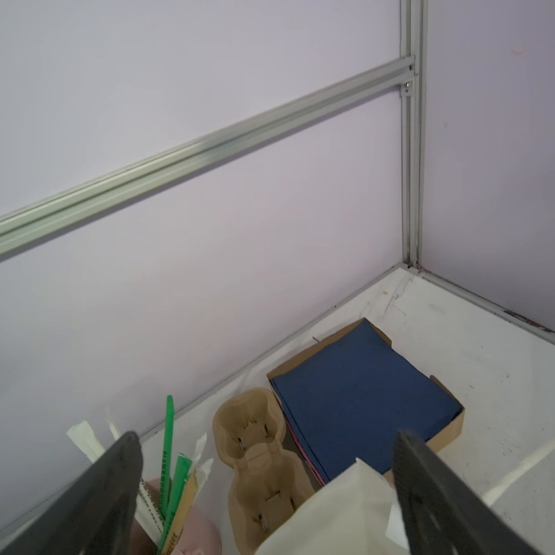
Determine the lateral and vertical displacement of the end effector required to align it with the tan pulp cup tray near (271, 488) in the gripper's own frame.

Shift 0.5 cm to the right and 34.3 cm down.

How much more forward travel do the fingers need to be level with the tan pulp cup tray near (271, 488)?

Around 19.4 cm forward.

